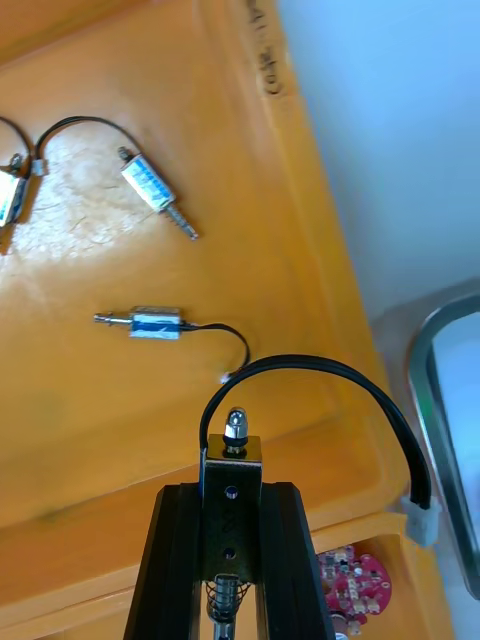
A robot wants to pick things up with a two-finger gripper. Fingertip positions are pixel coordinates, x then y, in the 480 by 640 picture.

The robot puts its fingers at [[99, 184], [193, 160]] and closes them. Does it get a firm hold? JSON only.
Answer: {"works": true}

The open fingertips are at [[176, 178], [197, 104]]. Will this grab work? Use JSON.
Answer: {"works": false, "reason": "finger_hits_object"}

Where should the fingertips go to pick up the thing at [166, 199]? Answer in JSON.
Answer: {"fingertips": [[144, 221], [189, 178]]}

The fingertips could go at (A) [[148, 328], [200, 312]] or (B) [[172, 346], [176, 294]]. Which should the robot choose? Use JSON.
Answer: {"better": "B", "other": "finger_hits_object"}

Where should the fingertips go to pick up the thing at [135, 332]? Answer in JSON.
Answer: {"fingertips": [[171, 291], [172, 348]]}

